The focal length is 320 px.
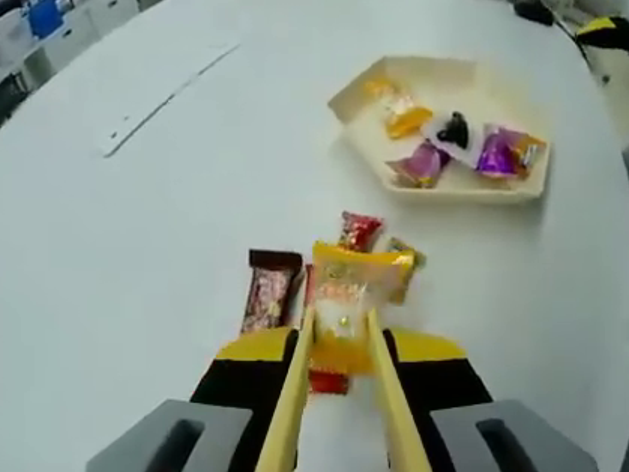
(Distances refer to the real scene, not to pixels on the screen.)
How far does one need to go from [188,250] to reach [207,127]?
0.505ft

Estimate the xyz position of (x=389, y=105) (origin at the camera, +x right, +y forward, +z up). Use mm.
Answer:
(72, 280, 124)

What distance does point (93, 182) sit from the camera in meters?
0.302

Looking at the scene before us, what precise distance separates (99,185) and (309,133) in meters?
0.245

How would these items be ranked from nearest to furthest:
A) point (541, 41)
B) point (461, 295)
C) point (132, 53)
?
point (461, 295), point (541, 41), point (132, 53)

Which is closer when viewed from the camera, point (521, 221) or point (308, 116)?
point (521, 221)

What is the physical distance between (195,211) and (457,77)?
12.16 inches

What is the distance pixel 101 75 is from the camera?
47.3cm

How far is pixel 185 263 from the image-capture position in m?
0.236

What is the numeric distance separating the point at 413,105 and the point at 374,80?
6.0 cm

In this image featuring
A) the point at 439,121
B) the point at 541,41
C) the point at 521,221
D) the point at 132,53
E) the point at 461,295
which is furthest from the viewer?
the point at 132,53

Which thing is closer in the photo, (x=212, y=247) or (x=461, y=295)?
(x=461, y=295)

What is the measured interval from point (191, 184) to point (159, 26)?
0.602 metres

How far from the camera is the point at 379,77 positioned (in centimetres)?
30.2

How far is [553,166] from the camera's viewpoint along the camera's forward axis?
24.1cm

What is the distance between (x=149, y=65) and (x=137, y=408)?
52.6 cm

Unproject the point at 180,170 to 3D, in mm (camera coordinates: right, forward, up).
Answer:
(-133, 290, 61)

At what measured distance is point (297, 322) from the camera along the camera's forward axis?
0.201 m

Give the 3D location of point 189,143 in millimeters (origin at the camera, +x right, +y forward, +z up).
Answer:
(-135, 311, 95)

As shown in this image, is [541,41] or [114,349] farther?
[541,41]

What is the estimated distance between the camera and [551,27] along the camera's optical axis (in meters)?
0.420

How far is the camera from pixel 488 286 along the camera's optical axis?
0.648ft

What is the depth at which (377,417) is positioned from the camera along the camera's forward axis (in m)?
0.167
